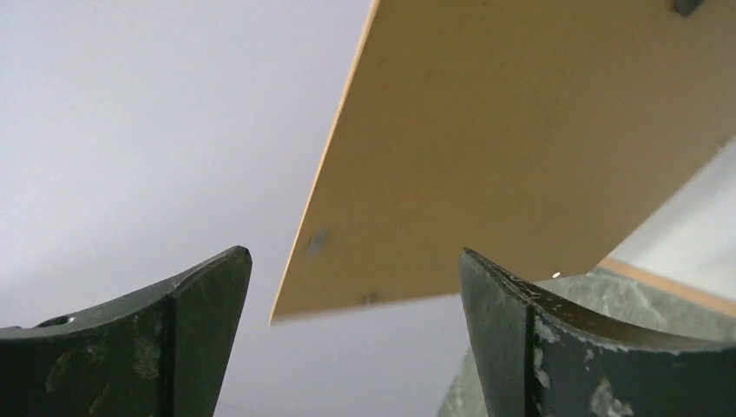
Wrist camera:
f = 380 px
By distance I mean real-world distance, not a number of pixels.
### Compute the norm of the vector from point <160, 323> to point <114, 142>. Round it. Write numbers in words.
fifty-seven centimetres

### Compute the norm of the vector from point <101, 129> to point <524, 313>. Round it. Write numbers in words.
sixty-three centimetres

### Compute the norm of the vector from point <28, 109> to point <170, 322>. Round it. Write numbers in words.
sixty-one centimetres

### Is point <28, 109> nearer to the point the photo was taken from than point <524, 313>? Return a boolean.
false

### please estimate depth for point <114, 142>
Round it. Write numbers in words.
fifty-four centimetres

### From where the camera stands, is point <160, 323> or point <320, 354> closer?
point <160, 323>

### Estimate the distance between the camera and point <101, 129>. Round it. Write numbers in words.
fifty-three centimetres

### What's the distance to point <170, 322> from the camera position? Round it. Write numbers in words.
nine centimetres

